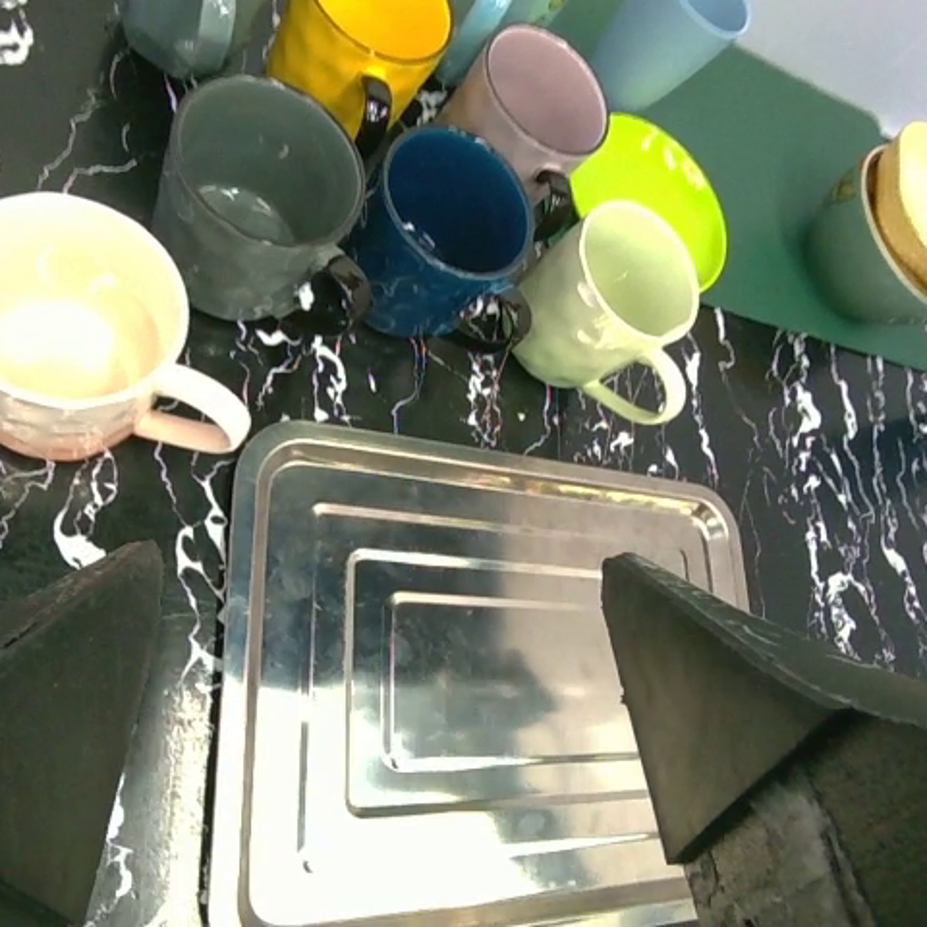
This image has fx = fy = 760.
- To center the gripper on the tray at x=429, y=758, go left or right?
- right
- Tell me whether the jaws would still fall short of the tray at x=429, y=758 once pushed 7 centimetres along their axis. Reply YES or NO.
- NO
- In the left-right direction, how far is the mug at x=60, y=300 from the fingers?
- left: 15.3 centimetres
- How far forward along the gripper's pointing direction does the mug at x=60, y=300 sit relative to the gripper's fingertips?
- approximately 19.7 centimetres
